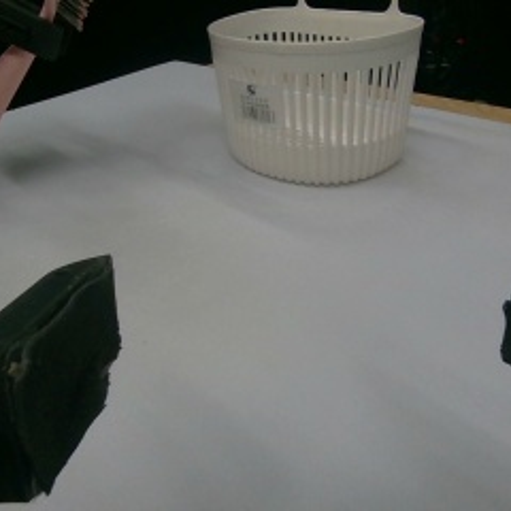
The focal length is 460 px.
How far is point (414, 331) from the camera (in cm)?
22.1
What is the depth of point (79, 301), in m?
0.08
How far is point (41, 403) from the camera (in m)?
0.07
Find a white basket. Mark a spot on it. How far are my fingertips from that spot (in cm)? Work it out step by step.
Where the fingertips would meet: at (300, 281), depth ~ 11.2 cm
White basket: at (316, 67), depth ~ 28.7 cm
Ahead = object depth - fingertip depth = 28.7 - 11.2 = 17.5 cm
Right of the fingertips ~ 2.4 cm
Down from the fingertips ~ -12.3 cm
Total distance = sqrt(ahead**2 + right**2 + down**2) = sqrt(17.5**2 + 2.4**2 + (-12.3)**2) = 21.5 cm
